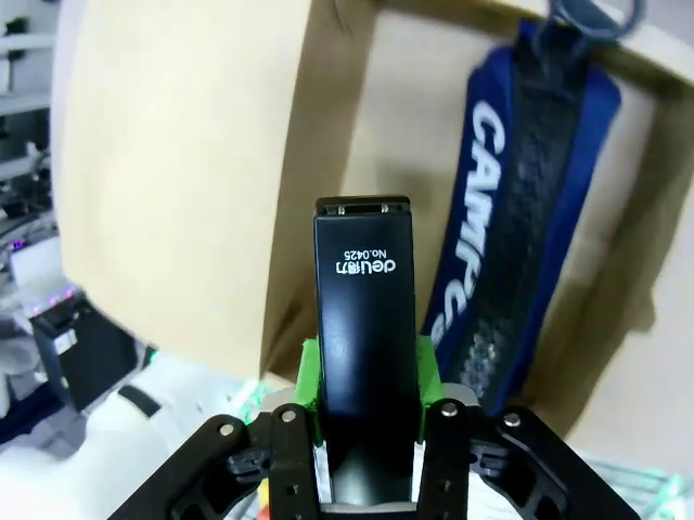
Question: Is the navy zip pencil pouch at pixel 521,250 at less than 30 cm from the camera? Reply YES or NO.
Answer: YES

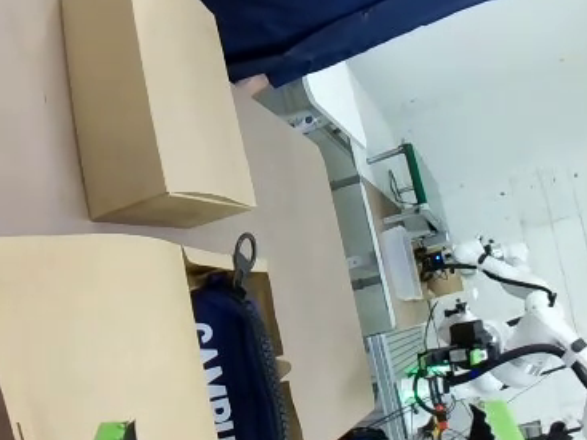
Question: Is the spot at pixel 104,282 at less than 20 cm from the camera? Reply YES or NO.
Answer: NO

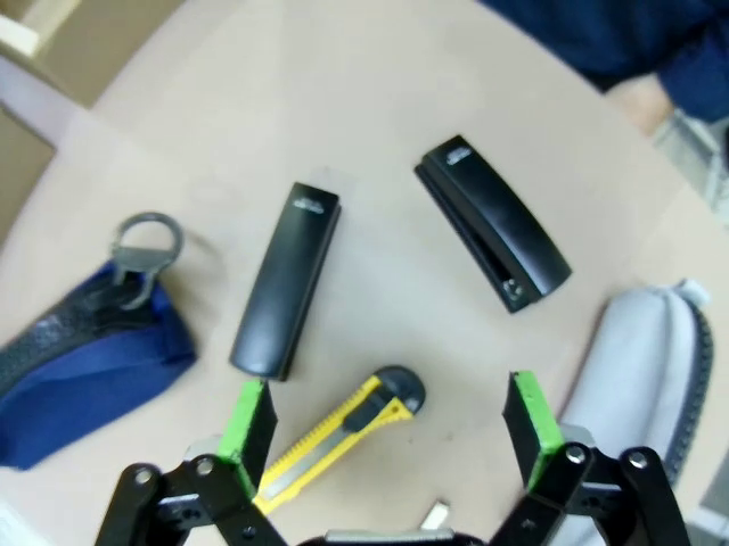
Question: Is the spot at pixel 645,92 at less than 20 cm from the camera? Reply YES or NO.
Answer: NO

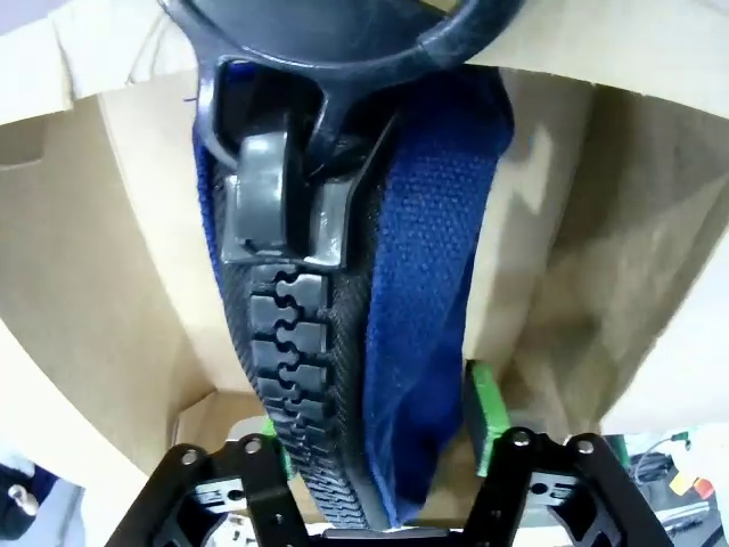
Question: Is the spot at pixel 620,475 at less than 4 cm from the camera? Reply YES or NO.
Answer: NO

